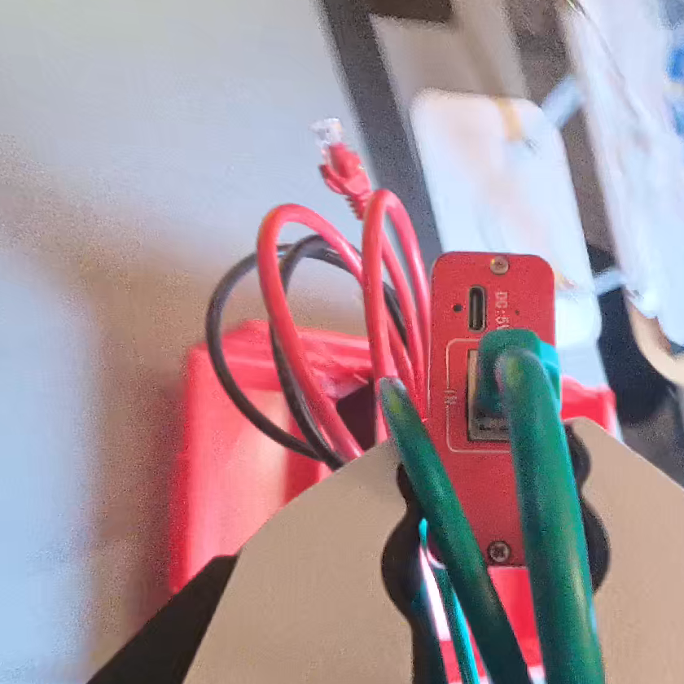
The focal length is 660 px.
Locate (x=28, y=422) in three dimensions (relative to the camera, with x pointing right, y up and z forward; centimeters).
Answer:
(-16.7, -5.3, 41.5)

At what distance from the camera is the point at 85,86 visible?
1.574 feet

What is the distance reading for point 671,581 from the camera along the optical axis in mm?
76

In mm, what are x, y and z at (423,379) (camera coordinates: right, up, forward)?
(35, -17, 269)

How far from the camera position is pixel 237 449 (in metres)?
0.45

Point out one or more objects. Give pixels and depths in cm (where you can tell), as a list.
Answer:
- green cord (551, 589)
- red cord (382, 277)
- black cord (216, 345)
- red bin (221, 462)
- red switch (488, 310): 13.2 cm

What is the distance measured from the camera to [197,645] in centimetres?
8.0

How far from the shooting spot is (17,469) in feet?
1.33

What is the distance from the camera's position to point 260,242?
24.9 cm

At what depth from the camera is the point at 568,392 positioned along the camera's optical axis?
1.555ft

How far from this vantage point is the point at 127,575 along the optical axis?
410 millimetres
